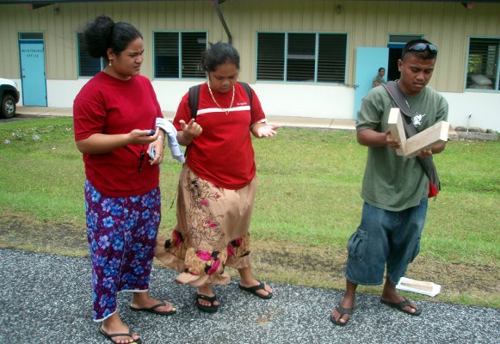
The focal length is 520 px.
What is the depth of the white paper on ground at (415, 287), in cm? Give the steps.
Endpoints: (398, 282), (440, 291)
Real size ≈ 30.8 cm
Apparent size = √((440 - 398)² + (291 - 282)²) = 43 px
Distance from the camera = focal length × real size / apparent size = 520 × 30.8 / 43 = 372.5 cm
